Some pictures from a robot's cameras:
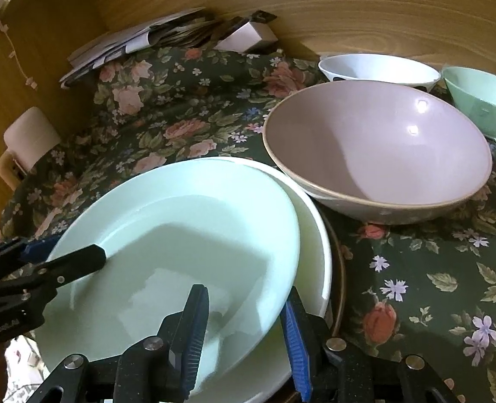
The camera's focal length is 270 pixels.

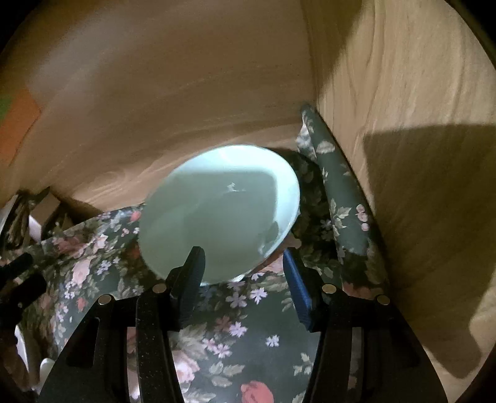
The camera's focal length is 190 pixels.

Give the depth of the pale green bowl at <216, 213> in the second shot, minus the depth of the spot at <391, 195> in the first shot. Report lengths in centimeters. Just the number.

3.6

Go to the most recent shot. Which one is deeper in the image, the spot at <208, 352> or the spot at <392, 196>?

spot at <208, 352>

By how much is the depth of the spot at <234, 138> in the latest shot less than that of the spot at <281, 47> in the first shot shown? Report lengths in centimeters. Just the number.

16.1

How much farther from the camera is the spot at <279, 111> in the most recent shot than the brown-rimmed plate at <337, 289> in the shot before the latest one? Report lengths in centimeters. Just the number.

6.2

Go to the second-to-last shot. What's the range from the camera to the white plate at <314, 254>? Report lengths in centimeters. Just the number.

13.2

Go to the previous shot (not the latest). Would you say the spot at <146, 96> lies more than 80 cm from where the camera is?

no

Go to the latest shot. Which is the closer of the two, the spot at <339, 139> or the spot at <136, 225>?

spot at <339, 139>

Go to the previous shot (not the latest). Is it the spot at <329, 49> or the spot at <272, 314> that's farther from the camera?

spot at <329, 49>

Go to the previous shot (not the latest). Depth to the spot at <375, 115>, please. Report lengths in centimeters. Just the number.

20.8

